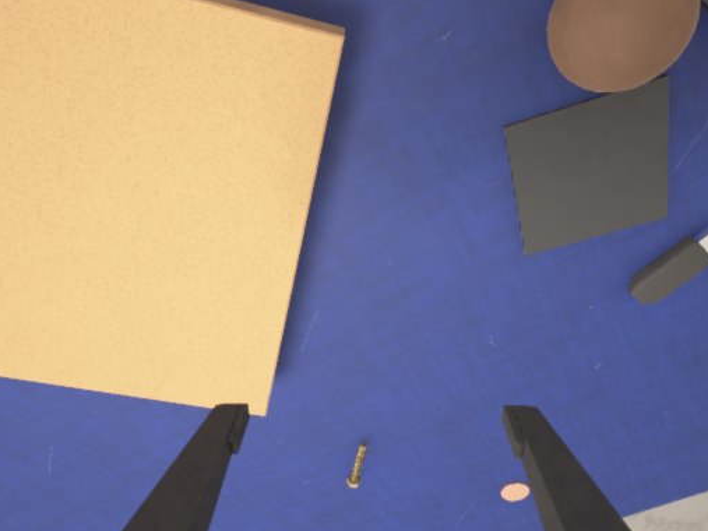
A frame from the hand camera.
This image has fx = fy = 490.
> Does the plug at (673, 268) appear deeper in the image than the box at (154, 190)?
yes
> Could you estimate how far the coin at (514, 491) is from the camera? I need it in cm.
roughly 31.8 cm
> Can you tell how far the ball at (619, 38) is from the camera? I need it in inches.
roughly 5.6 in
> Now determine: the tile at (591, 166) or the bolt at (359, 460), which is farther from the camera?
the bolt
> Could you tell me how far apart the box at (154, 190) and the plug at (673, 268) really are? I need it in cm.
roughly 22.5 cm
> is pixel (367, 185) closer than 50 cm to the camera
yes
